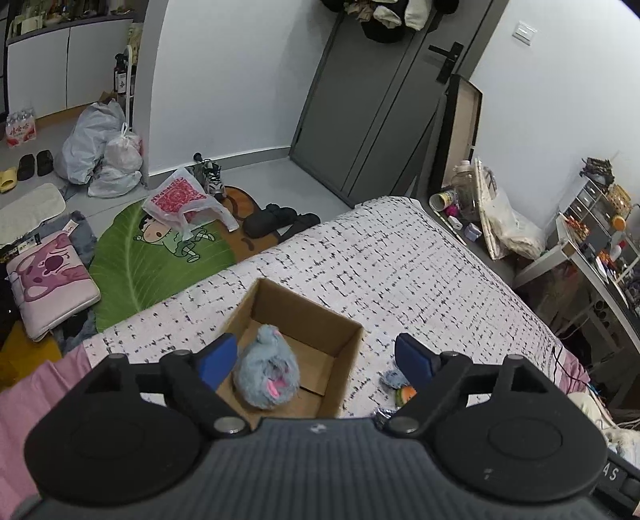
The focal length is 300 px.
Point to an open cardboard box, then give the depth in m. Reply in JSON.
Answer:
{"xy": [303, 315], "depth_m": 0.392}

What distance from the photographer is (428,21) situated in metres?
0.897

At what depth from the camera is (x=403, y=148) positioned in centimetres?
127.5

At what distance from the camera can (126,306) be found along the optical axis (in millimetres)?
790

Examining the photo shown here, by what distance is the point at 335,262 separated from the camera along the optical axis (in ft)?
1.865

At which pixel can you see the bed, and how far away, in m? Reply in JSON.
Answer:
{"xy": [400, 263], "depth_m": 0.626}

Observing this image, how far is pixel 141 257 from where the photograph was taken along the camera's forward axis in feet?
3.070

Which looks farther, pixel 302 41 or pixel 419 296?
pixel 302 41

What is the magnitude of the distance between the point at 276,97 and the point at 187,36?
63.0cm

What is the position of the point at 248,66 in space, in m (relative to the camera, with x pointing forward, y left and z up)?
(1.094, 0.309, 0.901)

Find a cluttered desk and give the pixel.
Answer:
[591, 256]

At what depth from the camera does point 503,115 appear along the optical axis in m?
0.902

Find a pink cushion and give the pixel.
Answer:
[50, 280]

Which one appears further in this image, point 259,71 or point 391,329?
point 259,71

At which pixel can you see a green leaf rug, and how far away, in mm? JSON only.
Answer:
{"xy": [135, 256], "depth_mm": 930}

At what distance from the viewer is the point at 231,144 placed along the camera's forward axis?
1.392 m

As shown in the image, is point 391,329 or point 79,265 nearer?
point 391,329

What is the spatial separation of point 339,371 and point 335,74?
150.6 cm

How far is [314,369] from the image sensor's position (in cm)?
40.7

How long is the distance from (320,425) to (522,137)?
1.275 m

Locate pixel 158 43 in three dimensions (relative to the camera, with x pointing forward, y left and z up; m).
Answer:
(0.737, 0.578, 0.815)

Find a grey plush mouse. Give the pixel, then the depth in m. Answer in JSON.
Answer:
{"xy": [265, 374], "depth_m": 0.334}

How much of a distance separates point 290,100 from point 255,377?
4.991 feet
